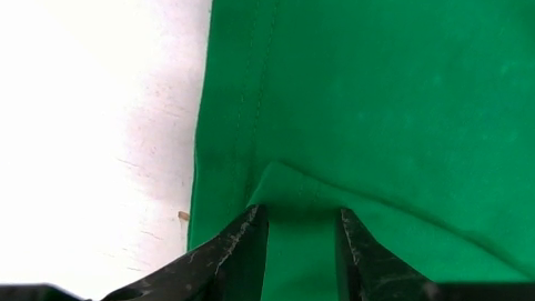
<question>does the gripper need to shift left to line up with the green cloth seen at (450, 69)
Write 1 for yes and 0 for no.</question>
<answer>0</answer>
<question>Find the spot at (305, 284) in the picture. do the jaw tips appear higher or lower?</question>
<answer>The jaw tips are higher in the picture.</answer>
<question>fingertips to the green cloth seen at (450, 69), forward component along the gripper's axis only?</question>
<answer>Still 32 mm.</answer>
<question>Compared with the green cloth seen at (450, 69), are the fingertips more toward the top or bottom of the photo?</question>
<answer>The fingertips are nearer the bottom of the photo than the green cloth seen at (450, 69).</answer>
